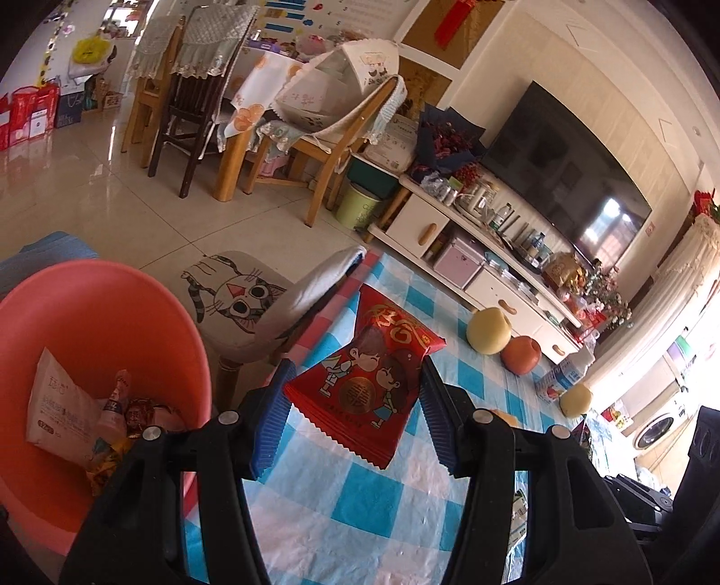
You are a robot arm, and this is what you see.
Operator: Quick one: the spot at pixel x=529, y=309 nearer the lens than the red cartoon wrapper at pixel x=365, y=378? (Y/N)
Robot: N
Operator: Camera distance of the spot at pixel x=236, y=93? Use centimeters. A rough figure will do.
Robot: 81 centimeters
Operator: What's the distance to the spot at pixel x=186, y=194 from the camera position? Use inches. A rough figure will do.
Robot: 43 inches
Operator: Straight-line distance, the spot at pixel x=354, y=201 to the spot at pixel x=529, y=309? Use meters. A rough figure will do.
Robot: 1.22 meters
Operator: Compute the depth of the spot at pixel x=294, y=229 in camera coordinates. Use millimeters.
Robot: 1354 millimeters
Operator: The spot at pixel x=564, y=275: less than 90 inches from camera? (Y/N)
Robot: Y
